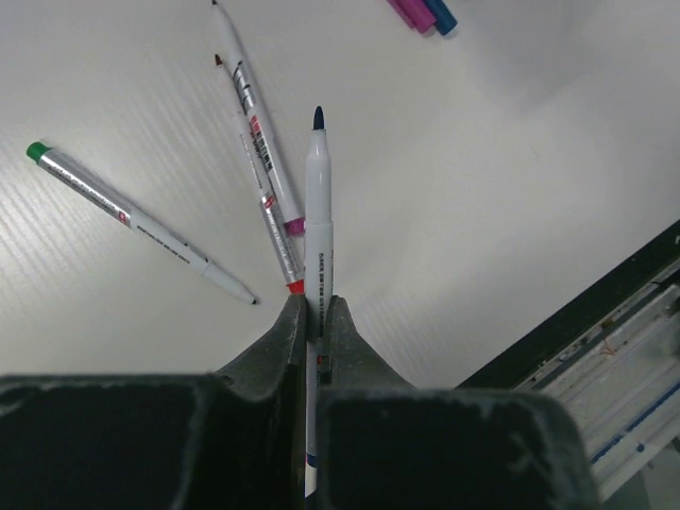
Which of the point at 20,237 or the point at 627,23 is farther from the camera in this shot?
the point at 627,23

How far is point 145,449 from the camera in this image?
31 millimetres

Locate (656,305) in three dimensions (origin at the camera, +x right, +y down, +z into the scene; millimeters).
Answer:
(224, 34, 291)

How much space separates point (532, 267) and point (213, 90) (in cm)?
21.9

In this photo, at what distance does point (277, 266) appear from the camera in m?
0.227

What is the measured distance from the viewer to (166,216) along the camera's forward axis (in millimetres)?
214

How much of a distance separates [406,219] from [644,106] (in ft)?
0.658

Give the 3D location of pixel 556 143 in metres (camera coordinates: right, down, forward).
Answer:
(0.144, -0.075, 0.272)

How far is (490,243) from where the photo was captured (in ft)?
0.850

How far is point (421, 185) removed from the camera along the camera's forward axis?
249 mm

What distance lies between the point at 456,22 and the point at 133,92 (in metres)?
0.189

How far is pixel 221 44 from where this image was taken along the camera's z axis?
0.222 meters

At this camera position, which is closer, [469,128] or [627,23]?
[469,128]

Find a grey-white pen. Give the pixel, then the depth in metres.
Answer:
(320, 213), 0.128 metres

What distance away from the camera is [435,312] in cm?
24.9

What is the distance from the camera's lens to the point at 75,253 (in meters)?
0.204

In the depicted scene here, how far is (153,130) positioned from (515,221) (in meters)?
0.219

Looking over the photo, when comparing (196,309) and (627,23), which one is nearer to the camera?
(196,309)
